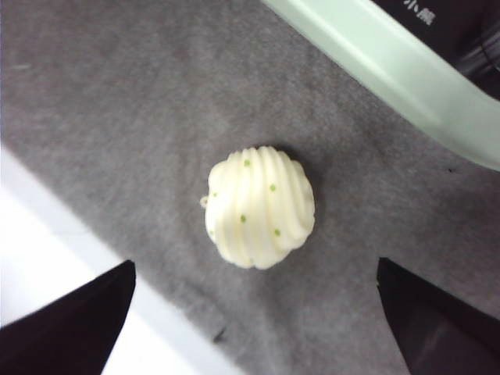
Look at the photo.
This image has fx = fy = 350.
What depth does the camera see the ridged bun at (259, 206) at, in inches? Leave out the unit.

6.2

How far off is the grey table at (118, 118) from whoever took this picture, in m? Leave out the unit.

0.195

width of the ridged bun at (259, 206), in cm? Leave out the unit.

5.4

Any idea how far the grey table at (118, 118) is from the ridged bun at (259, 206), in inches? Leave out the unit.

3.9

